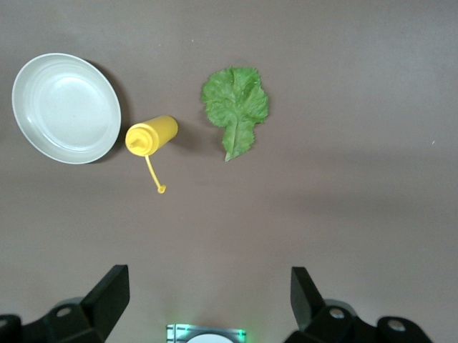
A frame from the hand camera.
[request] Along the camera axes (x right, y down, z forward), how far is the green lettuce leaf from the camera in each direction? Give signed values in centimetres.
[reply] [0.7, -13.4, 50.0]
[request] Determine the vector, in centimetres, from the camera's origin to the yellow squeeze bottle, with components along x right, y down, z forward.
[reply] [-12.0, -5.2, 39.9]
